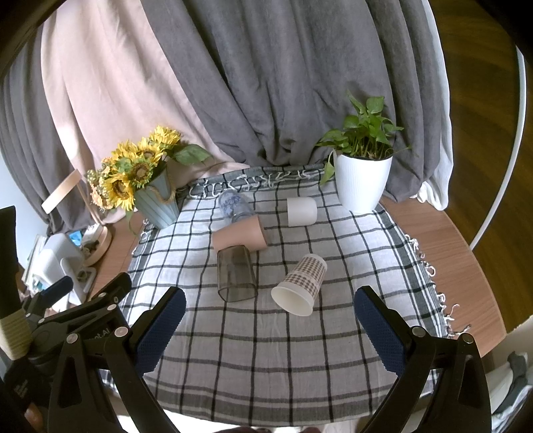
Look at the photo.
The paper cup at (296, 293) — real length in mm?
104 millimetres
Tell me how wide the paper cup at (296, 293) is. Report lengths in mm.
57 millimetres
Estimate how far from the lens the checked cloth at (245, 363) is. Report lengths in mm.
274 millimetres
